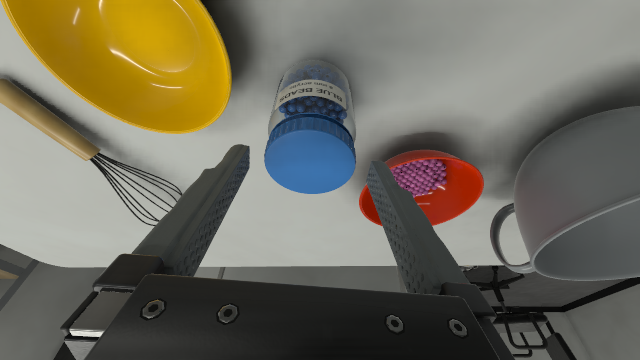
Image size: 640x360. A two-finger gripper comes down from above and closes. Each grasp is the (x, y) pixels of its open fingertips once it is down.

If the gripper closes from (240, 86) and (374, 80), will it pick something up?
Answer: No

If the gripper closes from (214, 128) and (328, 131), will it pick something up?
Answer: No

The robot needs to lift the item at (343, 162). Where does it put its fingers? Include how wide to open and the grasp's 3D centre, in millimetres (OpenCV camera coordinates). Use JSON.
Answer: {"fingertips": [[256, 132], [365, 141]], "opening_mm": 83, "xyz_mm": [-7, -33, 187]}

